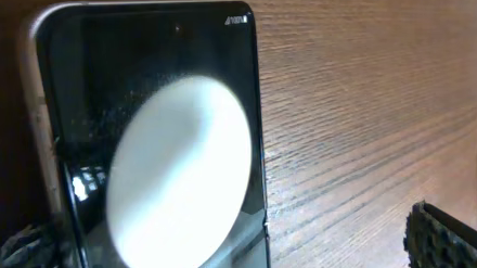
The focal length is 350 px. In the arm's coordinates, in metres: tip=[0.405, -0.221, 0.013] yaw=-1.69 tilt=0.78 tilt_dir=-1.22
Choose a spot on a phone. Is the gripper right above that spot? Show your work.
Phone: at (106, 51)
Where the gripper would land: (198, 185)
Error right in the picture ≈ -0.035 m
Error up in the picture ≈ 0.044 m
Picture right, in the arm's axes = (cos(yaw), sin(yaw)) = (cos(-1.69), sin(-1.69)) = (-0.119, -0.993)
Picture up, in the arm's axes = (-sin(yaw), cos(yaw)) = (0.993, -0.119)
Move = error right × picture right + error up × picture up = -0.035 × (-0.119, -0.993) + 0.044 × (0.993, -0.119) = (0.048, 0.030) m
New position = tip + move = (0.405, -0.221) + (0.048, 0.030) = (0.453, -0.191) m
Length of the move = √(0.048² + 0.030²) = 0.057 m
Lined up (within 0.02 m)? 0.057 ≥ 0.02, so no
